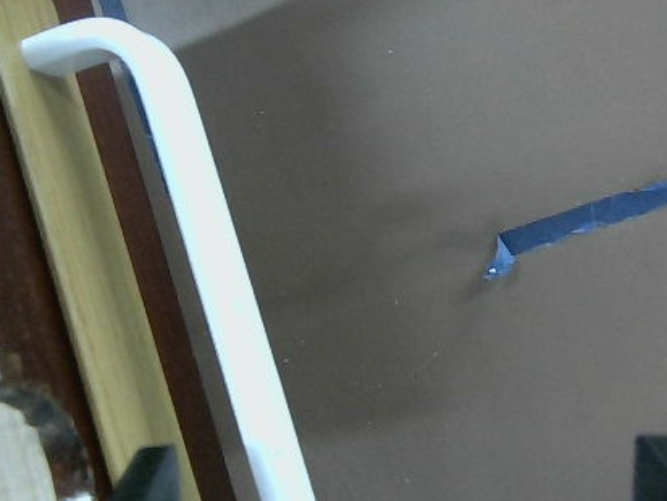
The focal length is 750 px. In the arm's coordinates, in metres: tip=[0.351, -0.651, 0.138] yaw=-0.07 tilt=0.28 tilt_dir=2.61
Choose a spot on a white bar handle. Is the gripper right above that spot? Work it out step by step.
White bar handle: pixel (68, 49)
Spot straight below the gripper: (465, 347)
Gap right in the picture ≈ -0.069 m
Gap up in the picture ≈ 0.090 m
Picture right, in the arm's axes = (cos(yaw), sin(yaw)) = (cos(-0.07), sin(-0.07)) = (0.998, -0.070)
Picture up, in the arm's axes = (-sin(yaw), cos(yaw)) = (0.070, 0.998)
Move = gap right * picture right + gap up * picture up = -0.069 * (0.998, -0.070) + 0.090 * (0.070, 0.998) = (-0.063, 0.095) m
New position = tip + move = (0.351, -0.651) + (-0.063, 0.095) = (0.288, -0.556) m
Length of the move = sqrt((-0.063)^2 + 0.095^2) = 0.114 m
Lined up (within 0.02 m)? 0.114 >= 0.02, so no
